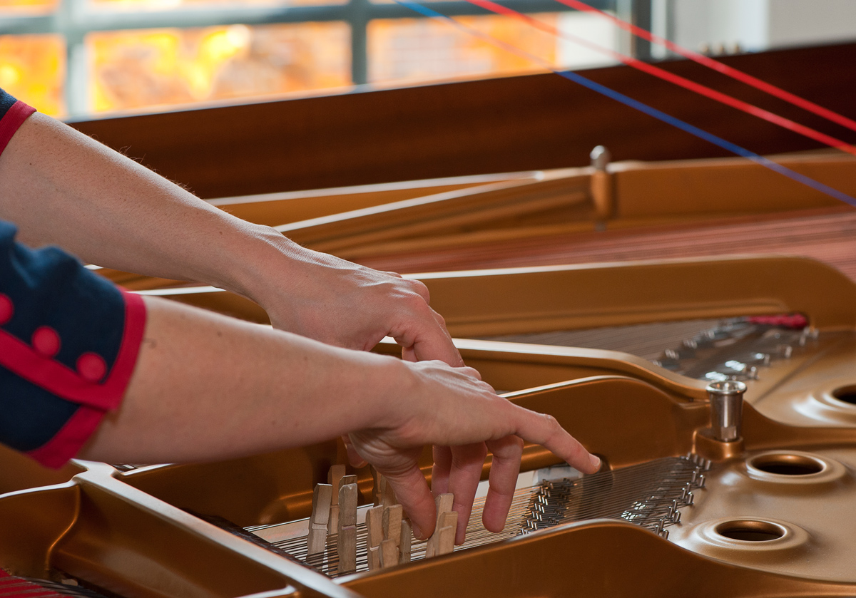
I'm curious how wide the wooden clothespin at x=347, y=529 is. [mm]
12 mm
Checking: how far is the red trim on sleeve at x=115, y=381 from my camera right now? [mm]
885 mm
